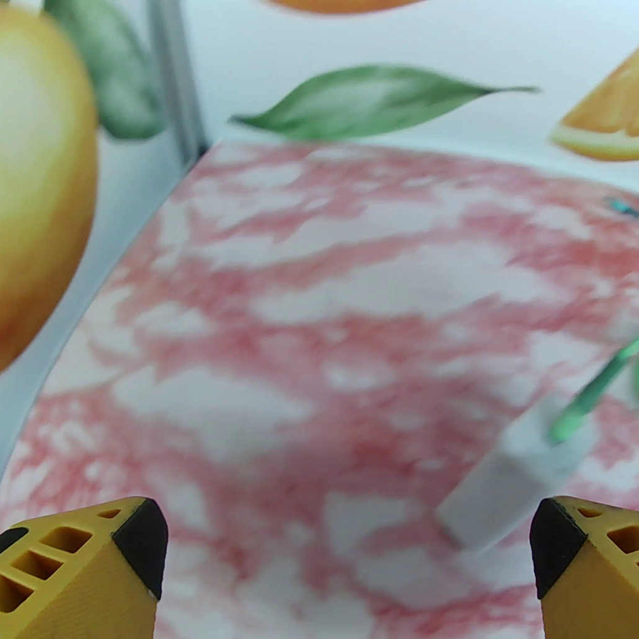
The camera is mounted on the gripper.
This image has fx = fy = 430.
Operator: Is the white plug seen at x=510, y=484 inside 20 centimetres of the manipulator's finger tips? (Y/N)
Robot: Y
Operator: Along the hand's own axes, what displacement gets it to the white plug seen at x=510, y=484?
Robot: 6.0 centimetres right; 2.0 centimetres down; 2.1 centimetres forward
